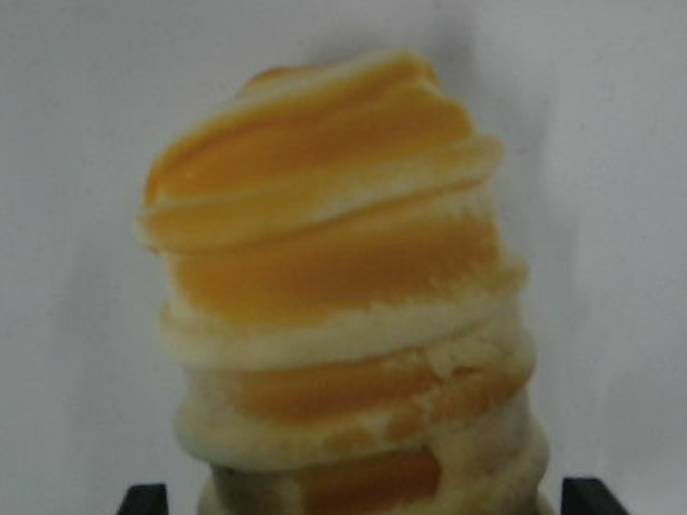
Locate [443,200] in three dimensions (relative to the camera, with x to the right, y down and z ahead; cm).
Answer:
(1.6, -0.9, 12.0)

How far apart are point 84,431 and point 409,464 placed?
7.9 centimetres

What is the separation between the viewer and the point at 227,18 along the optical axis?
143mm

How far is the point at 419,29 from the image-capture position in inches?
5.73

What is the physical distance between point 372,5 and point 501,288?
6.1 centimetres

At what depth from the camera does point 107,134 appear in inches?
5.80

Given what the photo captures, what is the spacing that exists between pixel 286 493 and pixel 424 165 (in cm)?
5.7

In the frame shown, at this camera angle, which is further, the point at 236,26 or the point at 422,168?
the point at 236,26

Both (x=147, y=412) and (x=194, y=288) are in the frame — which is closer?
(x=194, y=288)

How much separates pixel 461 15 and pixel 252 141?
0.179 feet

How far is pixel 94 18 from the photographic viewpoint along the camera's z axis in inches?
5.59

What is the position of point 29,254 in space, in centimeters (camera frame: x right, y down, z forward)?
(-6.5, -0.1, 15.2)

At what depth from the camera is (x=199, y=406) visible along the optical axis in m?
0.126

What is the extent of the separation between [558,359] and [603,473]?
2.9cm

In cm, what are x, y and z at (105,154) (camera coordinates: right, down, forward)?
(-4.8, -2.1, 14.8)

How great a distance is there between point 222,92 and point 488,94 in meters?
0.053

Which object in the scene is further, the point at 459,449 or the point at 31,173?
the point at 31,173

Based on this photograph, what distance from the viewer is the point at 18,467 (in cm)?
16.3

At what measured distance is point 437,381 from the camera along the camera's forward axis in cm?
11.9

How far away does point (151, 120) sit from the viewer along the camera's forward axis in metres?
0.147

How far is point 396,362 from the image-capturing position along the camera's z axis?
0.386 feet
